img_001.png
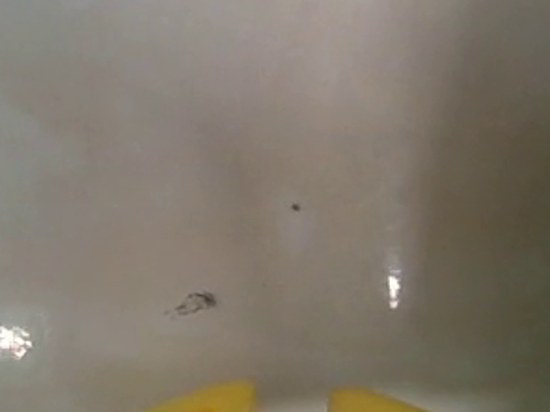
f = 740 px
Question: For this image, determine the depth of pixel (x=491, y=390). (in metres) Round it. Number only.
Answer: 0.11

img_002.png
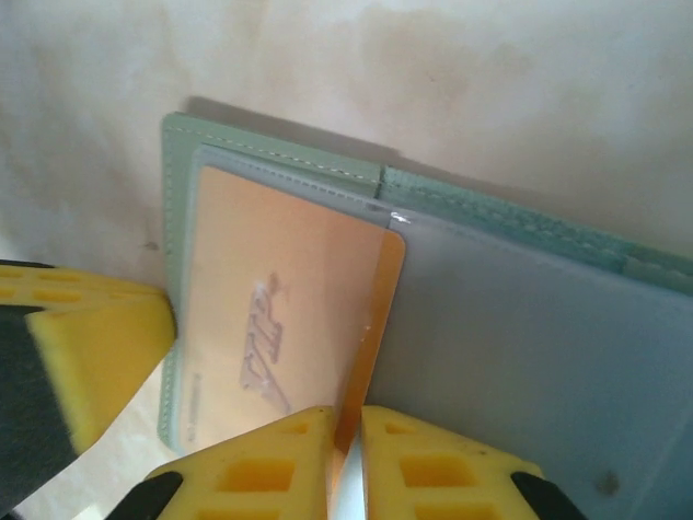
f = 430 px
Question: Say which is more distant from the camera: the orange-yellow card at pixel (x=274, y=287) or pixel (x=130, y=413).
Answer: pixel (x=130, y=413)

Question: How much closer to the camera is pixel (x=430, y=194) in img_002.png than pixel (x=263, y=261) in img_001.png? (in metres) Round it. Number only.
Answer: 0.02

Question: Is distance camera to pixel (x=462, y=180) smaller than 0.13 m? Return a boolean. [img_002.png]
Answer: True

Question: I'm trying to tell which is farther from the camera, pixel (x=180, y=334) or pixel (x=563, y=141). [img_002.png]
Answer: pixel (x=180, y=334)

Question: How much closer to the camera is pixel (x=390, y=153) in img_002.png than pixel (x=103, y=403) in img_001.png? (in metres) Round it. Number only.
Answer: 0.02

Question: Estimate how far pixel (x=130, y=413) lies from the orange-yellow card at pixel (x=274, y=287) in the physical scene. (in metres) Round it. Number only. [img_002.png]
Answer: 0.09

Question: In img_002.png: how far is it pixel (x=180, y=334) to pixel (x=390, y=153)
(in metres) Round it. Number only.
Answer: 0.08

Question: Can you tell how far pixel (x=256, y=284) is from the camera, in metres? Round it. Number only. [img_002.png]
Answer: 0.10

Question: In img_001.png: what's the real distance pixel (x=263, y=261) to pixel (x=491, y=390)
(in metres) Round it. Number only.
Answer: 0.04

